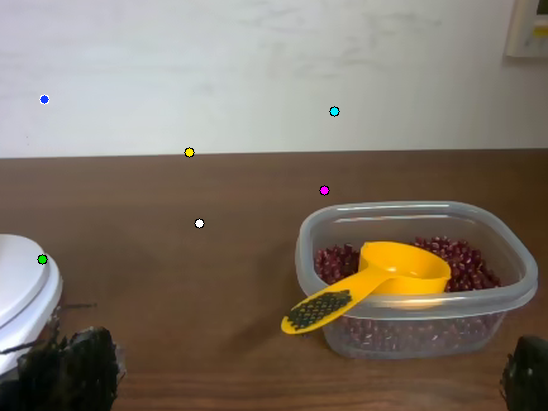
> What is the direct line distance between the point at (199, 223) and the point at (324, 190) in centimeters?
About 16.0 cm
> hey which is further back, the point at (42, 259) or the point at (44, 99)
The point at (44, 99)
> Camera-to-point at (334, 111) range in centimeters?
About 59.6 cm
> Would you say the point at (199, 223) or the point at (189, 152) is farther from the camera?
The point at (189, 152)
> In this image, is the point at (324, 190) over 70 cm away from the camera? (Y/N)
N
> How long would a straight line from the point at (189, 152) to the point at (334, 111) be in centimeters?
About 22.6 cm
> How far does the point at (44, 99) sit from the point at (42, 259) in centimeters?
About 33.5 cm
